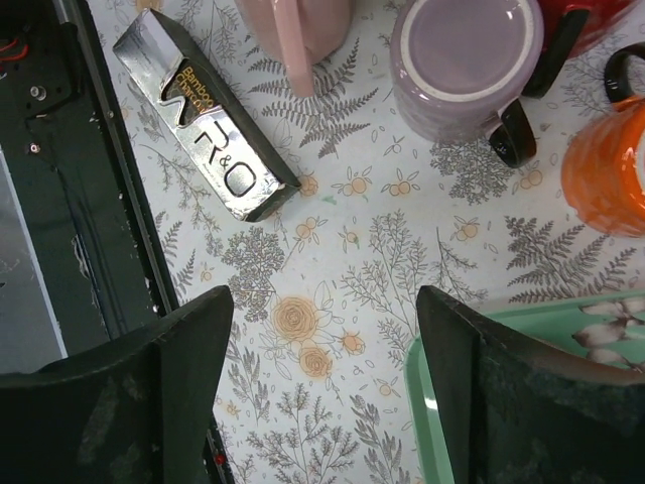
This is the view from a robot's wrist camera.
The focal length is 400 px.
Q: Would a straight approach by the gripper come within 4.3 cm of the pink mug at (x=298, y=32)?
A: Yes
Q: Moving the lilac mug at (x=465, y=55) horizontally to reach the orange mug at (x=603, y=165): right or left?
A: Right
Q: left or right: which way should the red mug at (x=576, y=24) move to be centred horizontally in the shot?
A: Left
Q: Is the pink mug at (x=298, y=32) located up or down from the orange mug at (x=603, y=165), as seen in the picture?
A: Up
